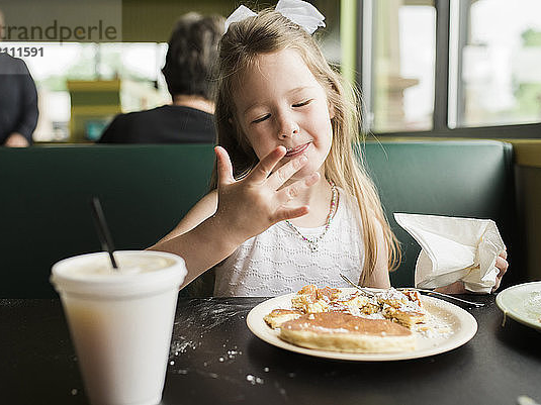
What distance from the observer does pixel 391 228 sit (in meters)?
1.68

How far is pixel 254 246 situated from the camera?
1.42 meters

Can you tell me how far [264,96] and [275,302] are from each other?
574 millimetres

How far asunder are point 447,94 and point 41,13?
380 cm

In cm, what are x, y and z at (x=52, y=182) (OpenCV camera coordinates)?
(-62, -6, 165)

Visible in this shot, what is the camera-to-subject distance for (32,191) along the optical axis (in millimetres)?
1654

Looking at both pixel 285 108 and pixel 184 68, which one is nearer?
pixel 285 108

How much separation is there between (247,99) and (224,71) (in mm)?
150

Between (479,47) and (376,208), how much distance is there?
1.65 meters

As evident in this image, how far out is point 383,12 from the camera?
13.5 feet

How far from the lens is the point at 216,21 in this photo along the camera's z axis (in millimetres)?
2298

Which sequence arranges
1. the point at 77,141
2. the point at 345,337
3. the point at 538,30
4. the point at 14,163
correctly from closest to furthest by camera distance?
the point at 345,337, the point at 14,163, the point at 538,30, the point at 77,141

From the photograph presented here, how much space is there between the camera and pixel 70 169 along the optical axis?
5.43 ft

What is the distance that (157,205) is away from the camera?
5.44 feet

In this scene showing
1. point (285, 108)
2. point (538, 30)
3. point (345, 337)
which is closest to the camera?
point (345, 337)

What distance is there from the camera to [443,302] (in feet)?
2.71

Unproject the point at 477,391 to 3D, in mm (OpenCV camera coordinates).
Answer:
(198, 180, 556)

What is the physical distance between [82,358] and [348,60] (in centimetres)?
408

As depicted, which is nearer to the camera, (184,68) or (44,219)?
(44,219)

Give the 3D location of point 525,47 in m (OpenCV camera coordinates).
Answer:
(1.03, -0.63, 2.36)

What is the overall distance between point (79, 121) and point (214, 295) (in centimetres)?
428

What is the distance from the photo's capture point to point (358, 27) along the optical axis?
14.2ft

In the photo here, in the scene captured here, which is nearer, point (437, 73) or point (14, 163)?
point (14, 163)
